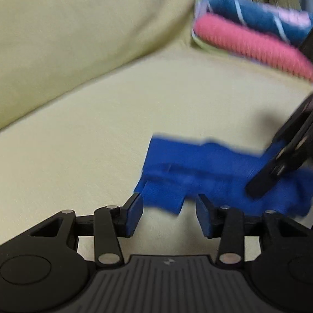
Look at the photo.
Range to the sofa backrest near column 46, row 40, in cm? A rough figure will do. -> 37 centimetres
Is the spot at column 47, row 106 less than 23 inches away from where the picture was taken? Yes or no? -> Yes
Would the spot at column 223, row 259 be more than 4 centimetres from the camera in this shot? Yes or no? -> Yes
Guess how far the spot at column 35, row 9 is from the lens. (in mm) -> 312 millimetres
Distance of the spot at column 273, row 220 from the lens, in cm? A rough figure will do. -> 8 centimetres
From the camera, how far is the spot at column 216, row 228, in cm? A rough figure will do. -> 10 centimetres
